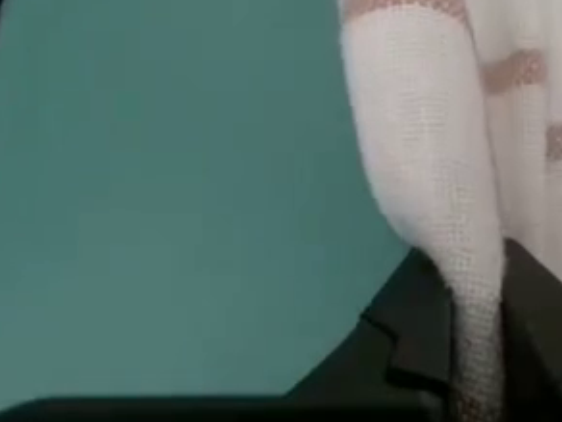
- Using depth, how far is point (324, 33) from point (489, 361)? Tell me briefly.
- Around 5.0 in.
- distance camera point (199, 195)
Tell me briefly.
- Approximately 8.0 in.
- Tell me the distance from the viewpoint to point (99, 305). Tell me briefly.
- Depth: 8.8 in.
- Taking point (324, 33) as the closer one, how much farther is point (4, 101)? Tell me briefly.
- Just about 3.9 in.
